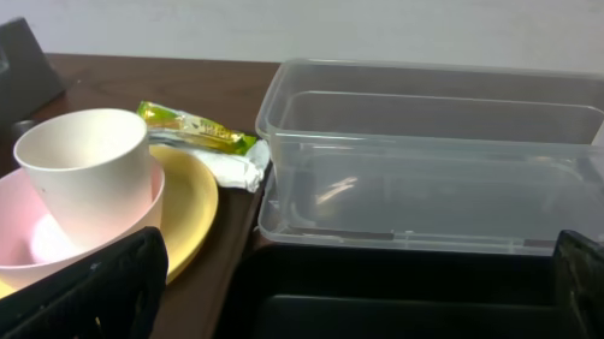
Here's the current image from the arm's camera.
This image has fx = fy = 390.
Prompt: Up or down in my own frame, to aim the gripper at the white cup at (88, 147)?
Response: down

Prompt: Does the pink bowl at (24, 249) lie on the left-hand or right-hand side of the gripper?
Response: left

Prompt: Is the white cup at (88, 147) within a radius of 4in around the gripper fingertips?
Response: nope

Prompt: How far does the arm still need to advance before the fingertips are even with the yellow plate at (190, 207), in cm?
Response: 18.2cm

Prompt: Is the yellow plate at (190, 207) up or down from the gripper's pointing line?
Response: down

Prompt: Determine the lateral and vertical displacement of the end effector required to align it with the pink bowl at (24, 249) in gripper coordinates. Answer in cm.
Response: left by 23.4cm, then down by 12.6cm

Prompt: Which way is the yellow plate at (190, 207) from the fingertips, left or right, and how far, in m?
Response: left by 0.132m

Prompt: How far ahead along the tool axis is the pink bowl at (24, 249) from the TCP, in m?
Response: 0.138m

